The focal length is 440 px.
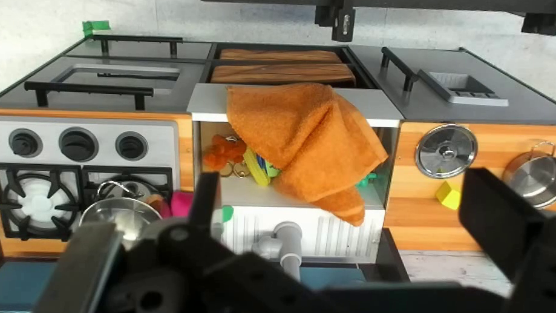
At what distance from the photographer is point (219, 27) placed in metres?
1.20

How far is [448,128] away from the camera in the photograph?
72.2cm

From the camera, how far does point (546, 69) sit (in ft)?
4.34

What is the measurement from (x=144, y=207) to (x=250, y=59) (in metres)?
0.53

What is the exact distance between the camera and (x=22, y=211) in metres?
0.76

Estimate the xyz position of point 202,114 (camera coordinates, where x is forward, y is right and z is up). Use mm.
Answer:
(727, -125, 70)

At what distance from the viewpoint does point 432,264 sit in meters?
0.81

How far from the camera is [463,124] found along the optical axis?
0.73m

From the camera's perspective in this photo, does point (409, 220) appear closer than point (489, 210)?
No

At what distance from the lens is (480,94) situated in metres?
0.88

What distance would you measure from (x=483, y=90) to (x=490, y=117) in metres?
0.21

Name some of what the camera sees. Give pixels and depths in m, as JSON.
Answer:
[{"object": "orange towel", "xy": [303, 134], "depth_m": 0.681}]

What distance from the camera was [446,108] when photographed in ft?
2.64

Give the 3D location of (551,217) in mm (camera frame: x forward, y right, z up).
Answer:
(117, 71, -16)

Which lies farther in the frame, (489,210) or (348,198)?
(348,198)

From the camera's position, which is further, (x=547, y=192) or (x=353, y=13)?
(x=547, y=192)

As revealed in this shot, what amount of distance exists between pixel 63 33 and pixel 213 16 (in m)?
0.42

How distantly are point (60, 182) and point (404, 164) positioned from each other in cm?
57.3
